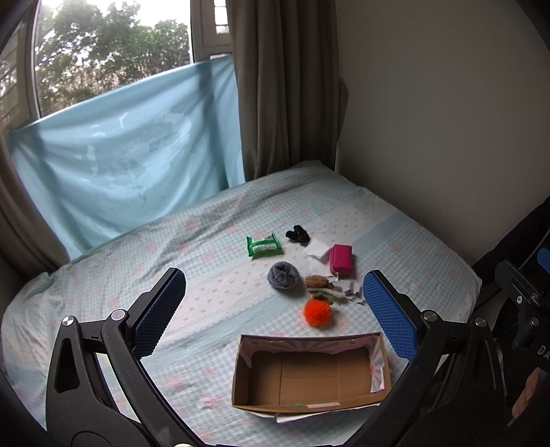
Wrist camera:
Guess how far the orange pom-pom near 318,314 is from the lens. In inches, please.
approx. 18.7 inches
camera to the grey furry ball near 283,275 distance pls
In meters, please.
approx. 0.556 meters
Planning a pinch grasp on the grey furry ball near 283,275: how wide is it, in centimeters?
approx. 8.9 centimeters
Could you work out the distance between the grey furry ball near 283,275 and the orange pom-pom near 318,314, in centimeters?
approx. 14.2 centimeters
